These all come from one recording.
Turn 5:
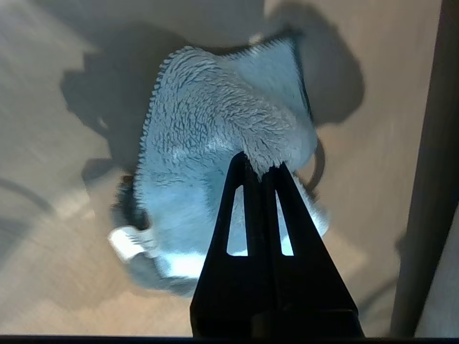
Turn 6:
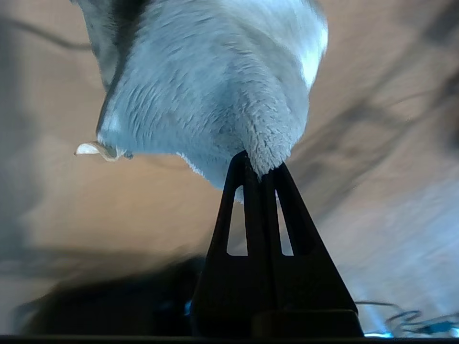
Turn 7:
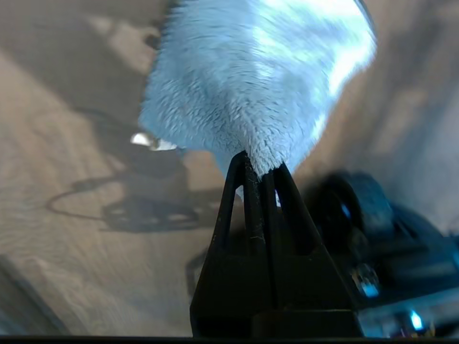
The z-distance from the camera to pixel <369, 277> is 37.3 centimetres.
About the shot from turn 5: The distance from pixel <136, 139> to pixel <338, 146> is 13.9 centimetres.
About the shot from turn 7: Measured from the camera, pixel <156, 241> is 57.4 centimetres away.
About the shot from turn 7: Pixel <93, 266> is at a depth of 58.4 centimetres.
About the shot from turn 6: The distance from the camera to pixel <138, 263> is 50.9 centimetres.
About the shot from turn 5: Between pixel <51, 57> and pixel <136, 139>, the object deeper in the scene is pixel <136, 139>.
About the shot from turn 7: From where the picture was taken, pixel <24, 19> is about 29.7 centimetres away.
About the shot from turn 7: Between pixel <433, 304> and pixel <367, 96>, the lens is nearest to pixel <433, 304>.
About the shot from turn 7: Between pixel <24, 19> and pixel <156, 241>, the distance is 39.5 centimetres.
